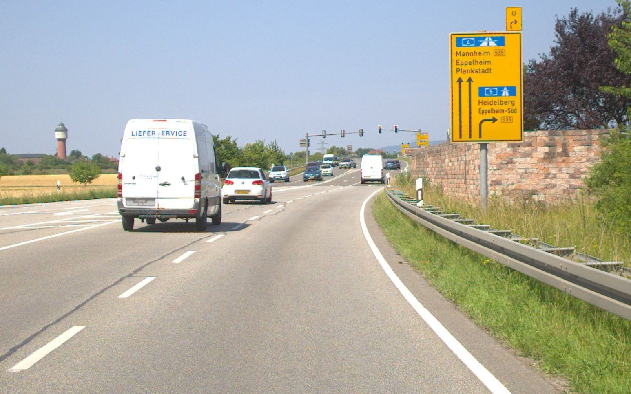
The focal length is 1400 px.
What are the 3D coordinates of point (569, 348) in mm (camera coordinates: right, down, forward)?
(2010, 1193, 11112)

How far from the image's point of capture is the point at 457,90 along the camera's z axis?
122 ft

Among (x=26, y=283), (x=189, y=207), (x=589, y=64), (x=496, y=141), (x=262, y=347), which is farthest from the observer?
(x=589, y=64)

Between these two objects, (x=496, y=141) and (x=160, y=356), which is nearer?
(x=160, y=356)

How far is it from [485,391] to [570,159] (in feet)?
103

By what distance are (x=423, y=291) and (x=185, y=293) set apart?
117 inches

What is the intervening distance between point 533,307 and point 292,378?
14.1 ft

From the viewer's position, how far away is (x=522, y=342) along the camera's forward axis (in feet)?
39.7

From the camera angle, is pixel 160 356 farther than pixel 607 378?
Yes

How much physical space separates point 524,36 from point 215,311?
926 inches

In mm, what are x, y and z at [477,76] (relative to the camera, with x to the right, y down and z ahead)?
(4273, -3167, 37082)

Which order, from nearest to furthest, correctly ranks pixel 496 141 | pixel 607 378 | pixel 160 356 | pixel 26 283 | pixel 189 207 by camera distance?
pixel 607 378
pixel 160 356
pixel 26 283
pixel 189 207
pixel 496 141

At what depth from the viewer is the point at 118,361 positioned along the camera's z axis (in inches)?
440

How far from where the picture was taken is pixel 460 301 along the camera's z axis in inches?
635

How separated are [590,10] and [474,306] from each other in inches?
1344

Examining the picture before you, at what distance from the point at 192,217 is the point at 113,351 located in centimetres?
2049

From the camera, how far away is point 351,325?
1372 centimetres

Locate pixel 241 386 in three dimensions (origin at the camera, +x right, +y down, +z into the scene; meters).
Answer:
(-0.52, 1.33, 9.83)

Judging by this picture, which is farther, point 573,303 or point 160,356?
point 573,303

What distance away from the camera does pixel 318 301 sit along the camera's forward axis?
634 inches

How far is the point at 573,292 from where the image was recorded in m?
12.1

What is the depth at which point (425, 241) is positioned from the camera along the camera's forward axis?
87.3 feet

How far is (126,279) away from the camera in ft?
62.4
